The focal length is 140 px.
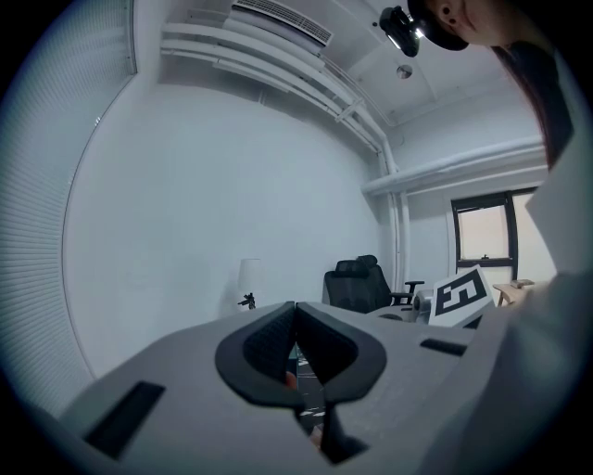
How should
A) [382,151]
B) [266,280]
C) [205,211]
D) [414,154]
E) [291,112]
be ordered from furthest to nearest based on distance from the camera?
[382,151]
[414,154]
[291,112]
[266,280]
[205,211]

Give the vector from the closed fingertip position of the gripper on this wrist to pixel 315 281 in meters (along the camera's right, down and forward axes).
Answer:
(0.185, 0.426, 1.299)

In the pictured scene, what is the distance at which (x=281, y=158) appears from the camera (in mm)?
1284

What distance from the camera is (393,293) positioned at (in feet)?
3.869

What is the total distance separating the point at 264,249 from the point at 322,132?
1.780 m

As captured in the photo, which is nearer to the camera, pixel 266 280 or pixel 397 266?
pixel 266 280

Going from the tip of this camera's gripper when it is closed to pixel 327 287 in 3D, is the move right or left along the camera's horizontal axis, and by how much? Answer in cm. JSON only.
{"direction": "right", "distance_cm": 30.6}

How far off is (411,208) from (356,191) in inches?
37.51

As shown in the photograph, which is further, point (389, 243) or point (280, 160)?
point (389, 243)

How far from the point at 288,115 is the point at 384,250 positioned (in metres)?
2.502

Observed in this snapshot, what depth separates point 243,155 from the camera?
1069 millimetres

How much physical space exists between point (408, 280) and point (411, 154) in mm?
2003

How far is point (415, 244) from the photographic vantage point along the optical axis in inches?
68.81

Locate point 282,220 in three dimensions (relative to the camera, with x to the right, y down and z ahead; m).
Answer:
(-0.133, -0.138, 1.245)

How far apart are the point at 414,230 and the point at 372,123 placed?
5.604ft

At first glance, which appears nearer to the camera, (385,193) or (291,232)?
(291,232)

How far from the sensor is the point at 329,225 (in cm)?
158.2

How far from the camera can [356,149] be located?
85.44 inches

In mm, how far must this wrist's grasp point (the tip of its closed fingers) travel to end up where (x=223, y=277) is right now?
1029

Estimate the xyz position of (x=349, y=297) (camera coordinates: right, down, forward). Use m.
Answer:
(0.524, 0.613, 1.274)

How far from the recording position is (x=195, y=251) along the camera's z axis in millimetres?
846

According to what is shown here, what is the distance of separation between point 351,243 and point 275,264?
111.7cm

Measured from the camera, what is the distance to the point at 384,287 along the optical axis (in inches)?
63.08

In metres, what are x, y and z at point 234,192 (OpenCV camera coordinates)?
(-0.490, -0.341, 1.025)

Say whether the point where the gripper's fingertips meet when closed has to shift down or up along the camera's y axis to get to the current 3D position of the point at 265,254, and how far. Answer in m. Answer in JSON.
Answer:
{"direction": "down", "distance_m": 0.104}

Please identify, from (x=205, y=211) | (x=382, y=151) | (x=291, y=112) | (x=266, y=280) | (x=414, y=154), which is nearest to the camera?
(x=205, y=211)

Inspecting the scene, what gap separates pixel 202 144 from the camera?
0.872m
